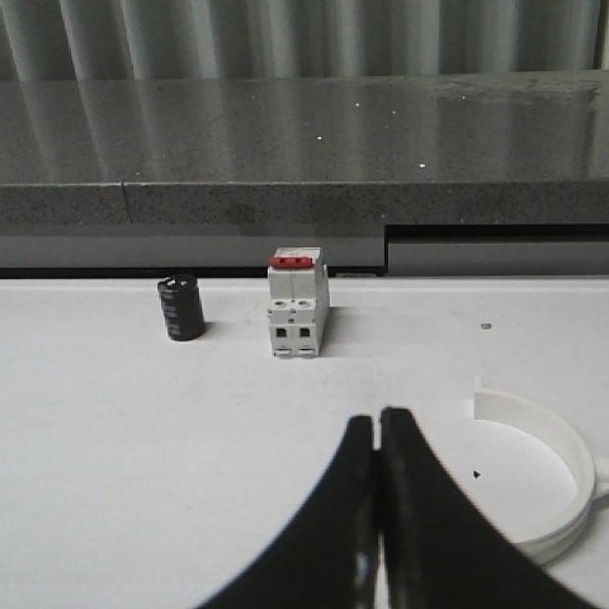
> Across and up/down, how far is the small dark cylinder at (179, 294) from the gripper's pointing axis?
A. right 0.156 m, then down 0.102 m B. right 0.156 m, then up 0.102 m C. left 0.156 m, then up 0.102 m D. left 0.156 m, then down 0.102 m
D
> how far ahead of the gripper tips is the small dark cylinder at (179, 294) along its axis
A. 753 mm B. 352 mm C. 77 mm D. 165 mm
B
